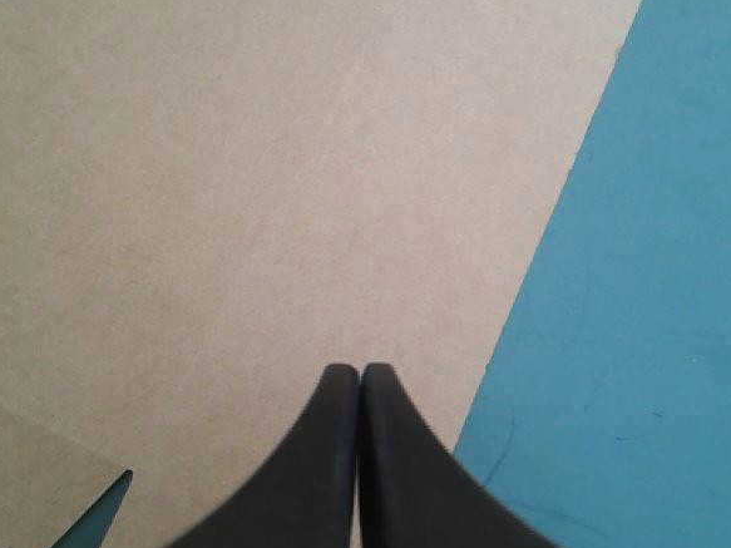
<question>what's the real distance the box at (205,200) to point (515,383)
(Unit: millimetres) Tell me briefly.</question>
<answer>About 138mm, straight-line.</answer>
<question>How far back from the lens is the box at (205,200) in millimetres? Tell me briefly.</question>
<answer>Around 238mm.</answer>
<question>How far is point (178,184) from me, looking through this camera in millimetres? Answer in a sentence.</question>
<answer>The camera is 238mm from point (178,184).</answer>
